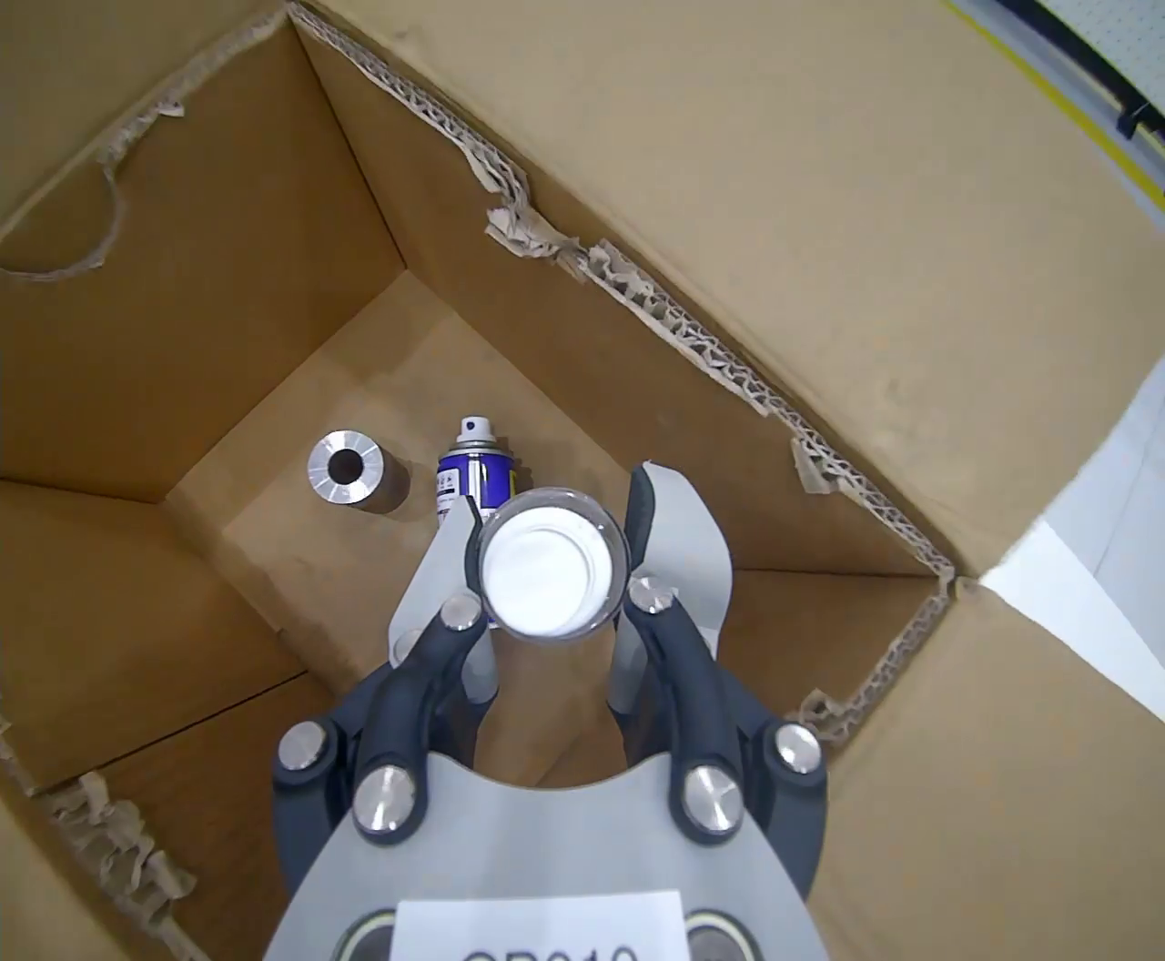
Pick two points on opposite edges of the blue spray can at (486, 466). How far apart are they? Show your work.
Actual size: about 4.2 cm
Edge pixels: (438, 466), (515, 466)
Size in the image = 515 - 438 = 77 px
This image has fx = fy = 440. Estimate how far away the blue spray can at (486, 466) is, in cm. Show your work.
Distance from the camera = focal length * actual size / size in the image = 440 * 4.2 / 77 = 24.0 cm
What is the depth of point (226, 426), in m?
0.265
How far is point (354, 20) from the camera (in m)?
0.139
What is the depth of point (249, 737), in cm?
18.1
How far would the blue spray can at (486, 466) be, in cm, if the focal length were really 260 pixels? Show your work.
Distance from the camera = focal length * actual size / size in the image = 260 * 4.2 / 77 = 14.2 cm
